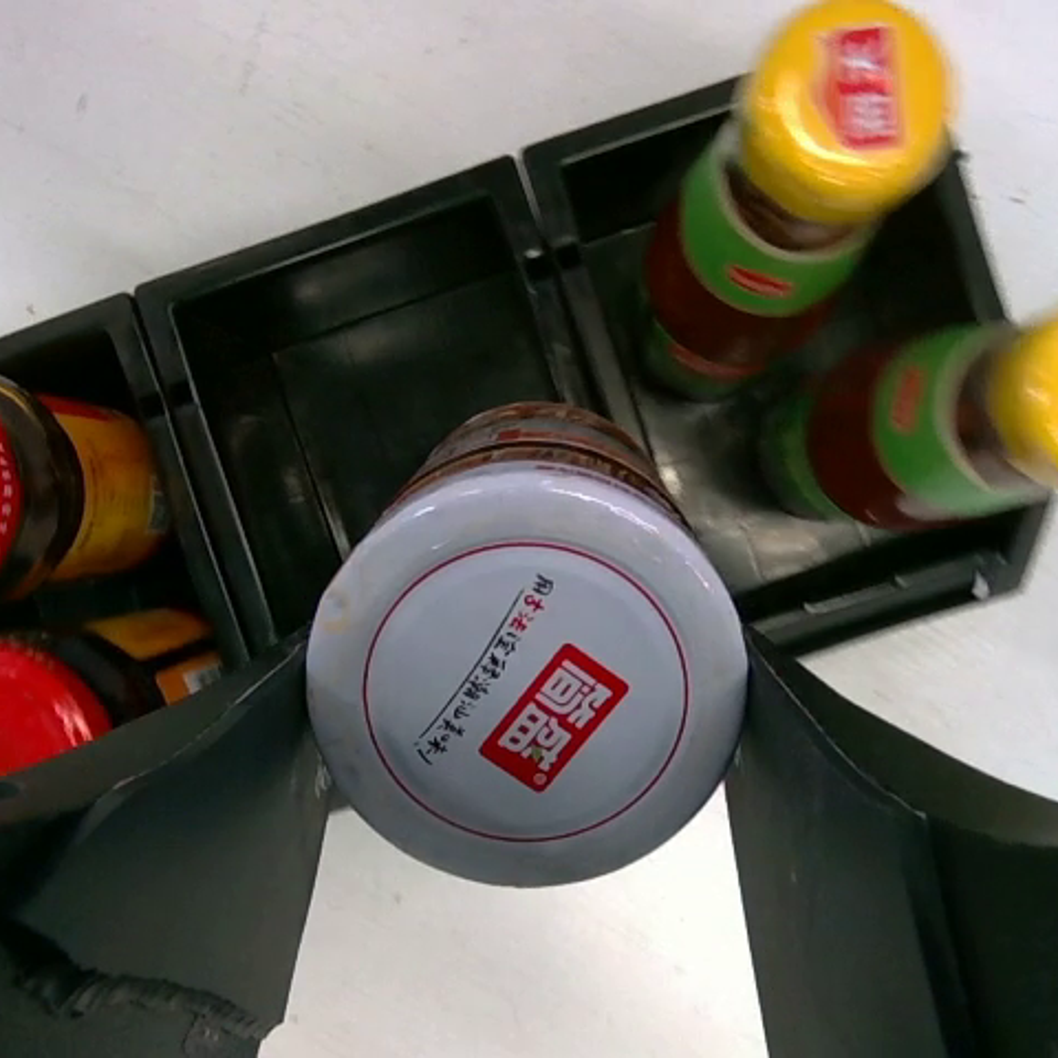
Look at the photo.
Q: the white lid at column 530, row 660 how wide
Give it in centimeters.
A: Maybe 6 cm.
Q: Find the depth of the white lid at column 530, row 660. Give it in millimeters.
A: Close to 117 mm.
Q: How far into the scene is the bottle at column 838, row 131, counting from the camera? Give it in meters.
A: Somewhere near 0.13 m.
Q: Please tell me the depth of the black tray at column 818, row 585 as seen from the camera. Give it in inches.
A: About 12 in.
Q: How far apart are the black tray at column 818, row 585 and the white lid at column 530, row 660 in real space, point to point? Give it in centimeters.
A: roughly 21 cm
